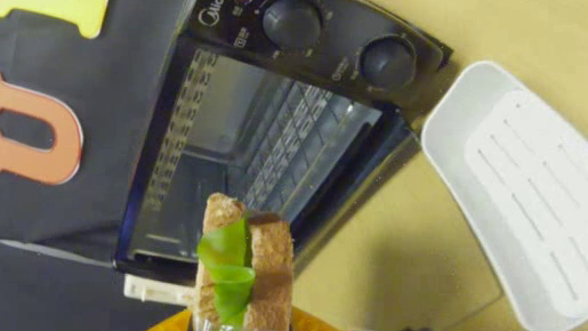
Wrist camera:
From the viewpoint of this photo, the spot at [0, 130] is 680 millimeters away.
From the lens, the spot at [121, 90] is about 676 millimeters away.
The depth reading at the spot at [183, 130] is 260 millimeters.
